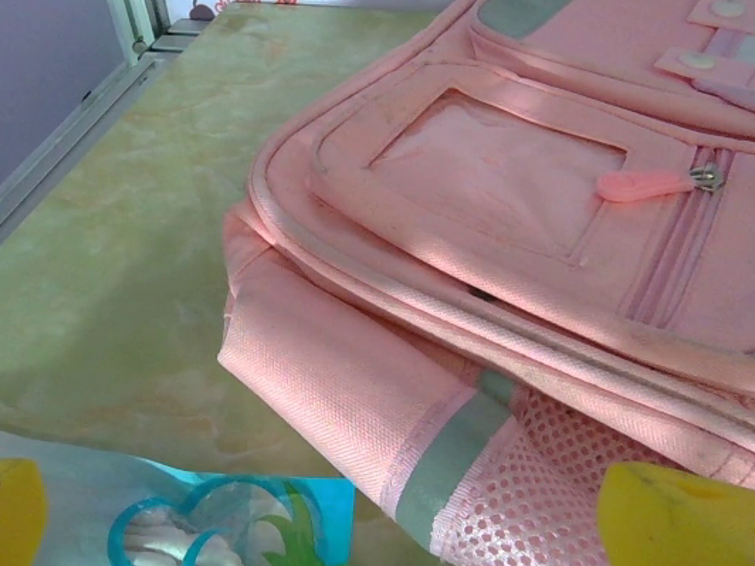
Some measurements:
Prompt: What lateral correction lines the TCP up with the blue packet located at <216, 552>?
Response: Left by 0.027 m.

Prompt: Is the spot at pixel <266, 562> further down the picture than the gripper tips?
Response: Yes.

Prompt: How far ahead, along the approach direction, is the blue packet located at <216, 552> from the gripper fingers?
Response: About 0.021 m.

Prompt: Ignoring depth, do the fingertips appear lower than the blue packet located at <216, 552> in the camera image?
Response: No.

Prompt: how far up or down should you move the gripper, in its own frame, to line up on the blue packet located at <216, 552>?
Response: Down by 0.058 m.

